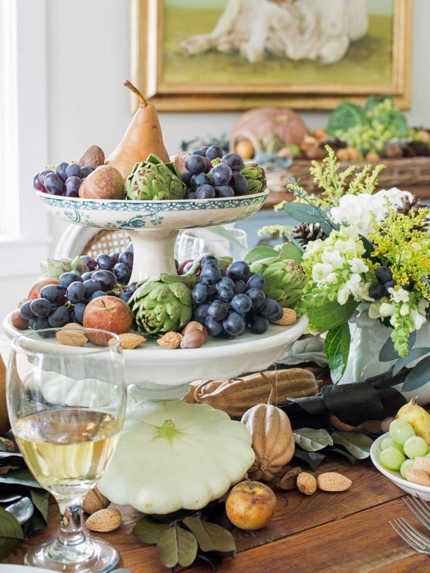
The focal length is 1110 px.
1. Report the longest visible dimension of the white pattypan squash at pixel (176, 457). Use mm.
Roughly 163 millimetres
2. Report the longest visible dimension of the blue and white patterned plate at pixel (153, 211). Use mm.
Roughly 213 millimetres
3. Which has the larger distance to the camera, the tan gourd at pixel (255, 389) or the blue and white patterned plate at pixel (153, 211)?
The tan gourd
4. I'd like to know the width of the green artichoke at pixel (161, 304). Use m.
Roughly 0.060 metres
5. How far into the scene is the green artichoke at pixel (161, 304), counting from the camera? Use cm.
Roughly 110.2 centimetres
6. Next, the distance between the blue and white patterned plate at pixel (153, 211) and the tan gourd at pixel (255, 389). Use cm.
Roughly 33.3 centimetres
